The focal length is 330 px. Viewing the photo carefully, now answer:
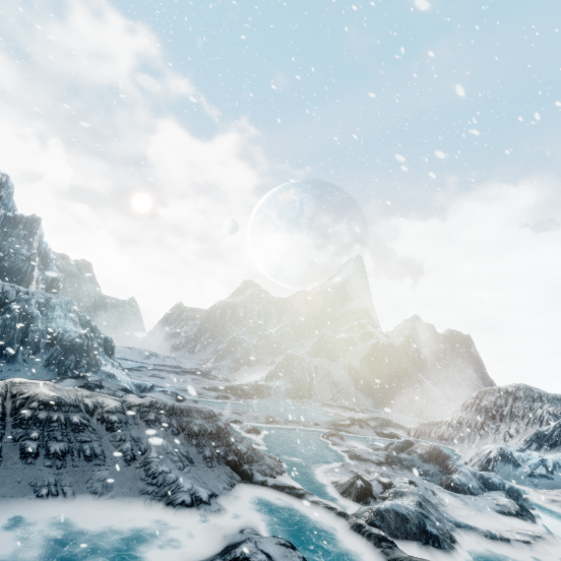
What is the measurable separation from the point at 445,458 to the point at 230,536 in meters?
10.6

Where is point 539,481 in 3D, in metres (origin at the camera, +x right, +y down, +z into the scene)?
(11.49, 8.97, 14.86)

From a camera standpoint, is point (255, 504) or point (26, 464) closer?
point (26, 464)

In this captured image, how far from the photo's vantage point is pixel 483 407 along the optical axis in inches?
974

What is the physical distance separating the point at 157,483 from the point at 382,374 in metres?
45.1

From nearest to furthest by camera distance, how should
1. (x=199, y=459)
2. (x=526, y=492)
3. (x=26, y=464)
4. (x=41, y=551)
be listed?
(x=41, y=551)
(x=26, y=464)
(x=199, y=459)
(x=526, y=492)

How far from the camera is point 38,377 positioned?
16.5m

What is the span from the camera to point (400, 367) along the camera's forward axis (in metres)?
49.3

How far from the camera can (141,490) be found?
6678mm

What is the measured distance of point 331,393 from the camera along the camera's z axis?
4341 centimetres

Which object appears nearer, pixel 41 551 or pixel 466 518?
pixel 41 551

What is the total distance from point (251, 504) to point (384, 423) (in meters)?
22.9

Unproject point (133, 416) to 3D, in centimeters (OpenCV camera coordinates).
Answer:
(-417, 386, 907)

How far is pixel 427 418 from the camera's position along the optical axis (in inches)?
1690

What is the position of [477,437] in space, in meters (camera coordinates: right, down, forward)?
(13.75, 11.06, 23.26)

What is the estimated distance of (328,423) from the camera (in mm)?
21572

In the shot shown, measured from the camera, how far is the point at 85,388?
1450 centimetres

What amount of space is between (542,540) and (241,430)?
10851 millimetres

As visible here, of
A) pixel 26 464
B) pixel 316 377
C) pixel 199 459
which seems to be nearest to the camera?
pixel 26 464

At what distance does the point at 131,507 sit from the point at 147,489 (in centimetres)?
54

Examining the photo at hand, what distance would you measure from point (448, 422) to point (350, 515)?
72.0 feet

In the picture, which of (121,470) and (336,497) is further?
(336,497)

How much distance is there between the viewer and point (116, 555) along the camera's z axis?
5.07 metres
